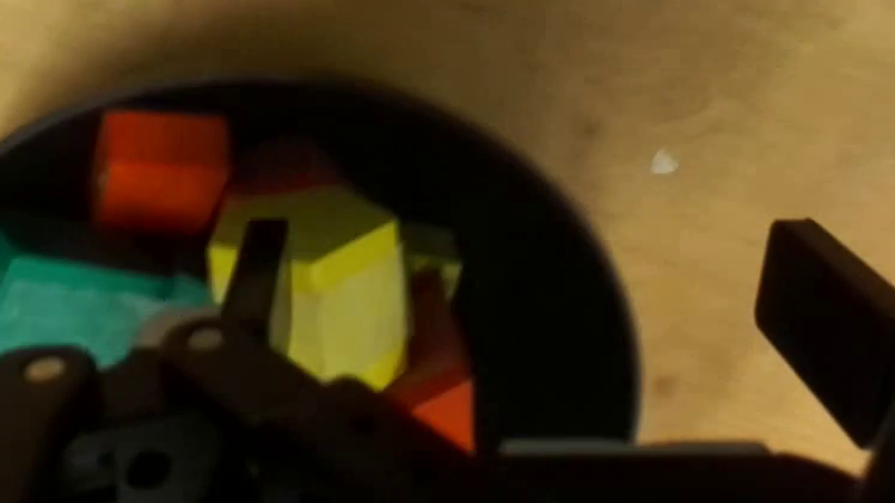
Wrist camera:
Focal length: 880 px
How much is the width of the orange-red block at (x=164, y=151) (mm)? I'd say 30 mm.
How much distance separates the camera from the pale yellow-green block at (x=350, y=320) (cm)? About 18.7 cm.
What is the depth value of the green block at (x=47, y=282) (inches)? Maybe 7.2 in.
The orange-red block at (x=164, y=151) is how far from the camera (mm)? It's roughly 203 mm from the lens.
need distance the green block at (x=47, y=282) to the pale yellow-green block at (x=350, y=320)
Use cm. roughly 6.4 cm
